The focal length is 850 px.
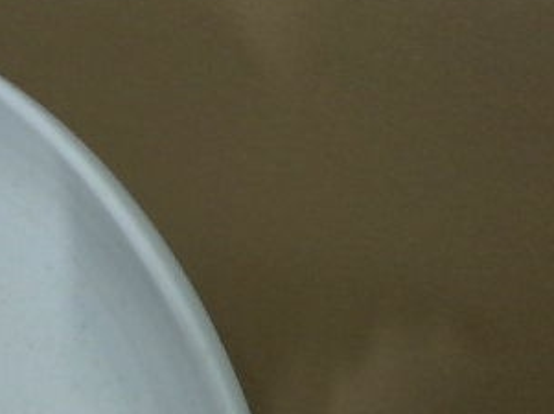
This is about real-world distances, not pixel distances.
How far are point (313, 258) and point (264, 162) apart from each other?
29 millimetres

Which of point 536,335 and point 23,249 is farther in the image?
point 536,335

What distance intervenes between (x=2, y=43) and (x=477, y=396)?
165mm

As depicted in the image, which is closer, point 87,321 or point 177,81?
point 87,321

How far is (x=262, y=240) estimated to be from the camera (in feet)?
0.766

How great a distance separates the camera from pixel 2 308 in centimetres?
19.1

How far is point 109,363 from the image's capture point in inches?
7.54

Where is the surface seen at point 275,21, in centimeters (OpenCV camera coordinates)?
(-0.1, -5.0, 22.9)

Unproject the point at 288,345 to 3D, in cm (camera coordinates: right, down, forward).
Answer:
(0.3, 3.7, 23.4)

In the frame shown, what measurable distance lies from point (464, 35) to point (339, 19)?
0.106ft

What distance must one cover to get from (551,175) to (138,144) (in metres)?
0.109

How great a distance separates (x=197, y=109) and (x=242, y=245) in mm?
40

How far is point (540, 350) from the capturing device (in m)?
0.222

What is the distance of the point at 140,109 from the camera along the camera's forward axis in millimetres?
238

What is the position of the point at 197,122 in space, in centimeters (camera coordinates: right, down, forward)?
(-2.2, -2.4, 23.5)

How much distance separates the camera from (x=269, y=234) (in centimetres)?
23.3

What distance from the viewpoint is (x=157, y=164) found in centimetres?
23.8

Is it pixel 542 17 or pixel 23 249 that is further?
pixel 542 17

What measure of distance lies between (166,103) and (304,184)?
0.045 meters

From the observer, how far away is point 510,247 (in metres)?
0.221

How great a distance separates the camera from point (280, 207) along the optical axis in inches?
9.14
